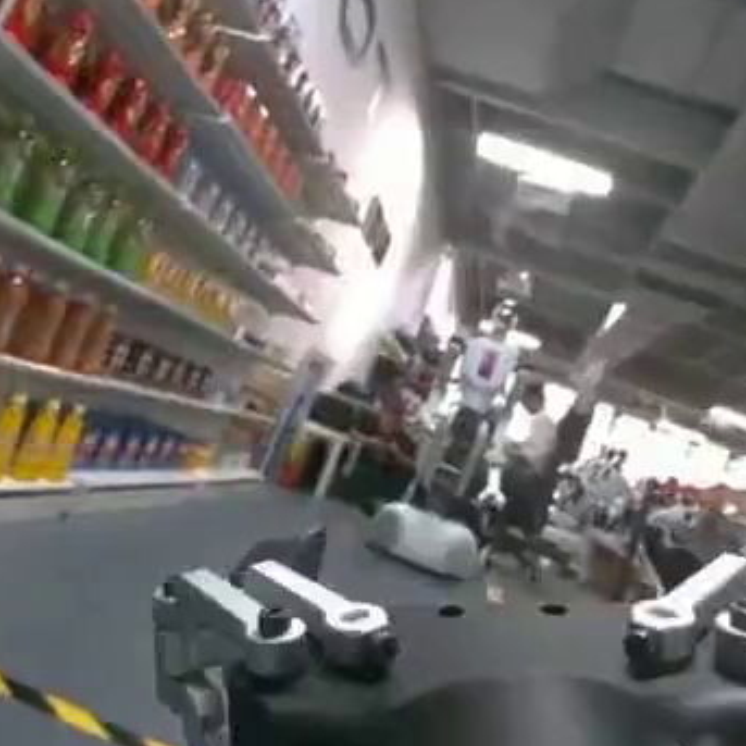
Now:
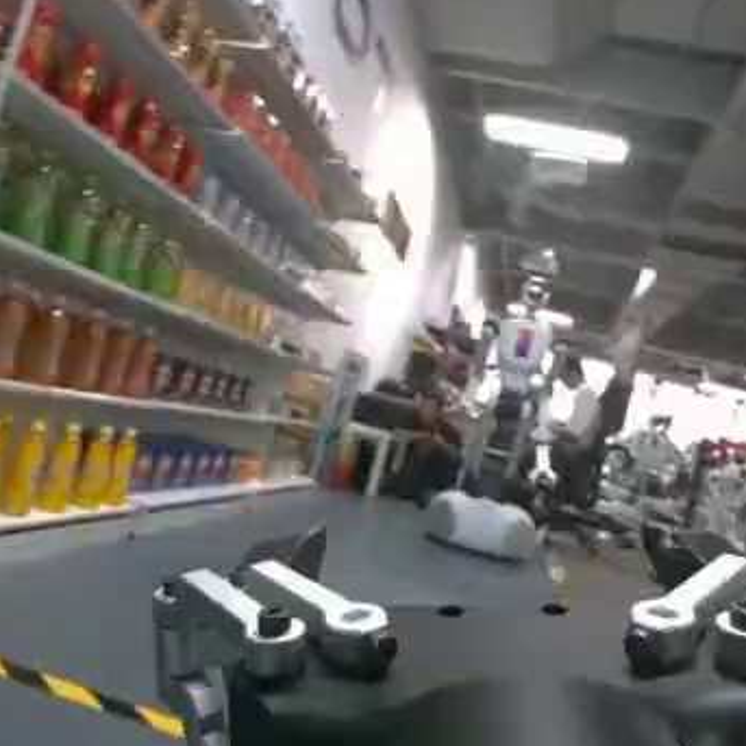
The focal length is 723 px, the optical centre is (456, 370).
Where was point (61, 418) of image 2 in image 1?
[8, 387]
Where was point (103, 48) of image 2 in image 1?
[97, 21]
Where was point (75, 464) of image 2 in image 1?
[16, 435]
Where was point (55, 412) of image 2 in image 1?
[2, 380]
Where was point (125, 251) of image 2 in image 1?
[95, 225]
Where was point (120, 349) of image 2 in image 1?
[78, 323]
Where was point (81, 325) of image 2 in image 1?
[40, 295]
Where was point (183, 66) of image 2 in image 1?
[178, 48]
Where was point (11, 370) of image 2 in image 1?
out of view
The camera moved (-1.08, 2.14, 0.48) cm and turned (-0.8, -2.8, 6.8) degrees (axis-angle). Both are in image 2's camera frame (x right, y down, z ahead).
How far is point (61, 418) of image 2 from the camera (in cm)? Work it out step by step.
In image 1: (8, 387)
Lens distortion: small
Corrected for the turn = (8, 387) rotated by (0.8, 2.8, -6.8) degrees = (60, 426)
Parallax in y = 426 - 418 = 8 px, too small to triangulate
Depth ~ 196.6 cm
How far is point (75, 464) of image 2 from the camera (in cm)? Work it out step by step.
In image 1: (16, 435)
Lens distortion: small
Corrected for the turn = (16, 435) rotated by (0.8, 2.8, -6.8) degrees = (73, 471)
Parallax in y = 471 - 464 = 7 px, too small to triangulate
Depth ~ 205.7 cm
